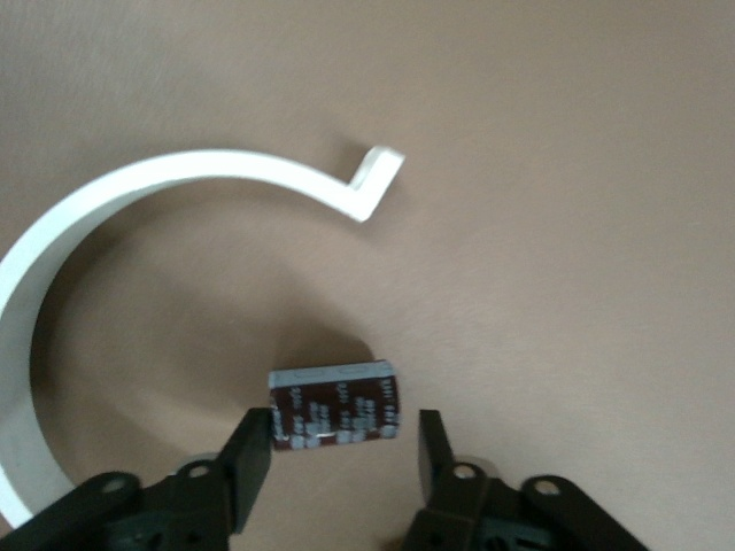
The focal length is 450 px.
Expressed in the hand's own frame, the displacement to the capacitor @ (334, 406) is 0.2 cm to the left, 2.2 cm up and 1.5 cm back.
